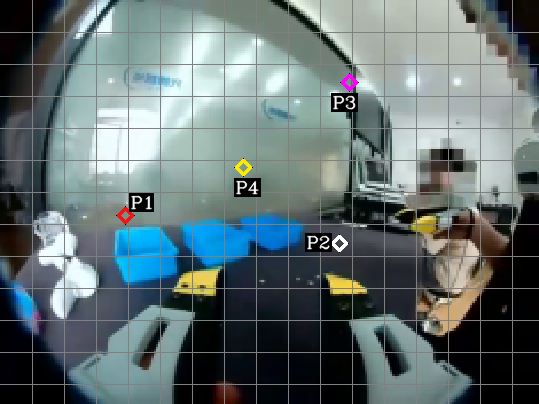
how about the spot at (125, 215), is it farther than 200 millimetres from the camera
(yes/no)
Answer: Yes.
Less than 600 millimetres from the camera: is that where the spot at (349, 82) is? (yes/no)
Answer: No.
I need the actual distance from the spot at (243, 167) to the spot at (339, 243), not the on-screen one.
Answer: 501 millimetres.
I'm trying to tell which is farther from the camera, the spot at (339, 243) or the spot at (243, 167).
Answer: The spot at (243, 167).
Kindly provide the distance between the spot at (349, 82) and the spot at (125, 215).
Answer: 2054 millimetres.
